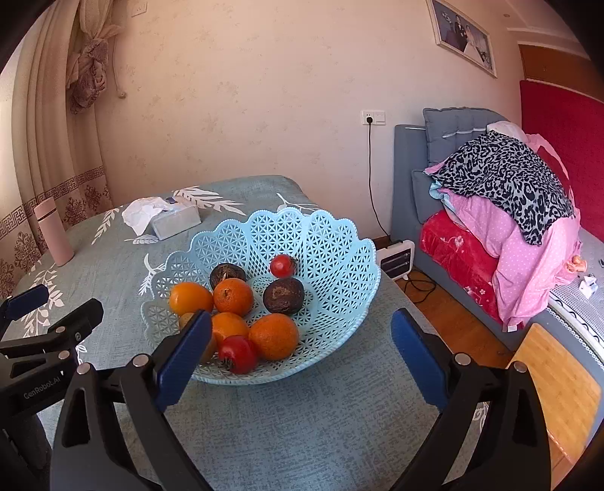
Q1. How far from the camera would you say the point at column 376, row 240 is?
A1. Around 1618 millimeters

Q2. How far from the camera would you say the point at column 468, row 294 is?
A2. Around 973 millimeters

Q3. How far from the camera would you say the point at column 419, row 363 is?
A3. Around 75 millimeters

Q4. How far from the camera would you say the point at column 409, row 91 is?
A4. Around 1151 millimeters

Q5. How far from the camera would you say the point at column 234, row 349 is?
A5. Around 141 millimeters

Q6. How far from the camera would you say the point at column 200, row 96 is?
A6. Around 878 millimeters

